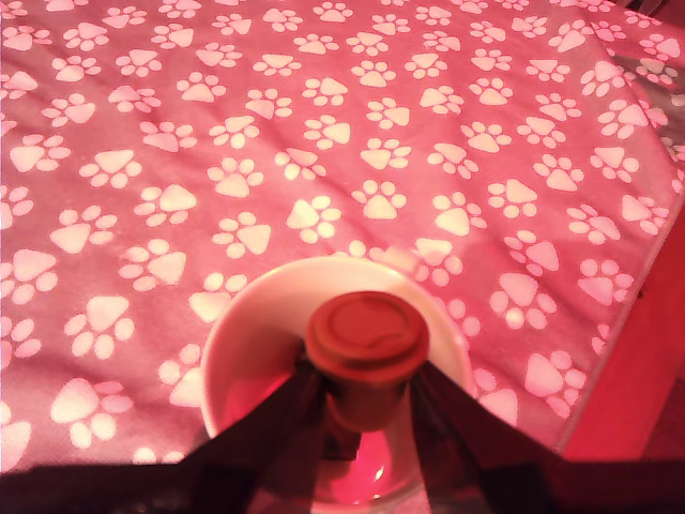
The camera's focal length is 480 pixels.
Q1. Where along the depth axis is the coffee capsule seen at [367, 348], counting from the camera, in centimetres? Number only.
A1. 10.8

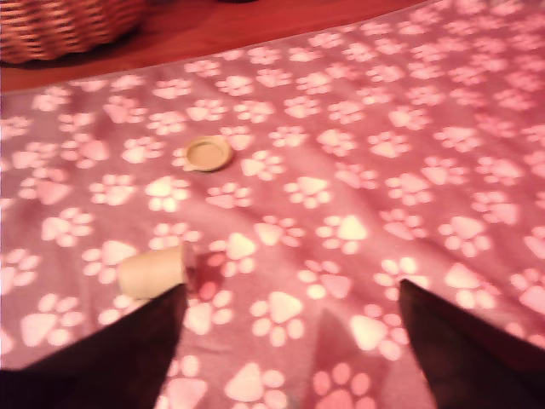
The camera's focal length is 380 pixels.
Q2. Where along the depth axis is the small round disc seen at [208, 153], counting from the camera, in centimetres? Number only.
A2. 31.3

